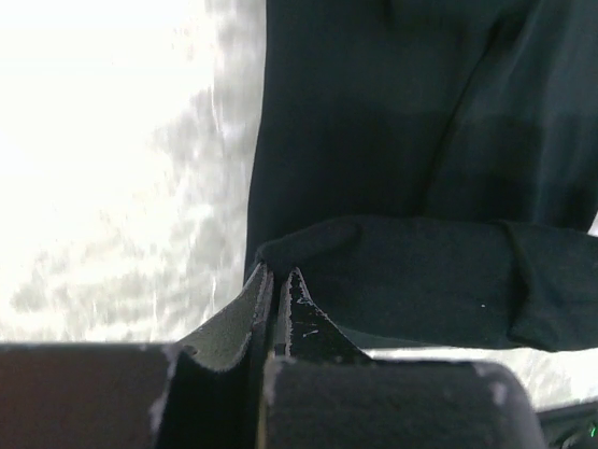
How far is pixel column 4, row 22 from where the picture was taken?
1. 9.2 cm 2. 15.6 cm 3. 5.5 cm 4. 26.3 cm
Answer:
2
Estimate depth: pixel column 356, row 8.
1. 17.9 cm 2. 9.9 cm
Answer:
1
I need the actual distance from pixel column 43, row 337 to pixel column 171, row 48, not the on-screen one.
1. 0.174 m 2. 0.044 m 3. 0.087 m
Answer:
1
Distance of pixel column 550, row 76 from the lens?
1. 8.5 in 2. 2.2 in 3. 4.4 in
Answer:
1
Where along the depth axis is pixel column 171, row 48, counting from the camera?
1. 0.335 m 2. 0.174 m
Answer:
2
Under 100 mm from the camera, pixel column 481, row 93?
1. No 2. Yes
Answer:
1
